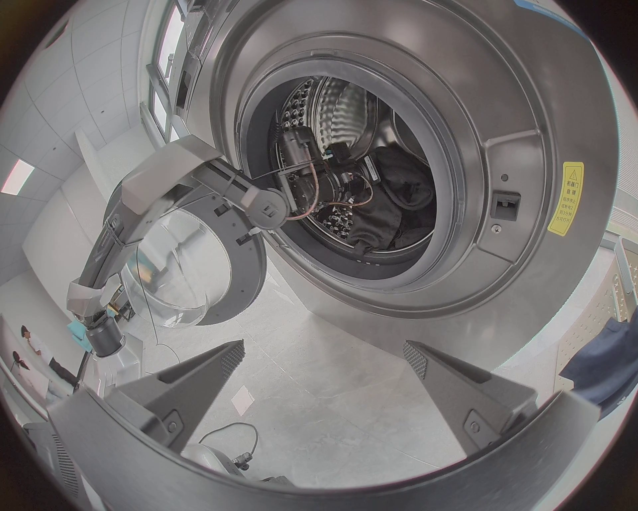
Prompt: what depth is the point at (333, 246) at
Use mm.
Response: Around 365 mm.

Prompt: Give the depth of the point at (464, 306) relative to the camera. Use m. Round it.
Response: Looks like 0.16 m.

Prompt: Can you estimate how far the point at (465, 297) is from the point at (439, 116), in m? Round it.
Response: Looks like 0.18 m.

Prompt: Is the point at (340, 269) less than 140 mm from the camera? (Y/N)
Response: N

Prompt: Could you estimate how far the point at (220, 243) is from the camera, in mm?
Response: That's 341 mm.

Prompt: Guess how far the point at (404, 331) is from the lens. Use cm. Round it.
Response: It's about 29 cm away.

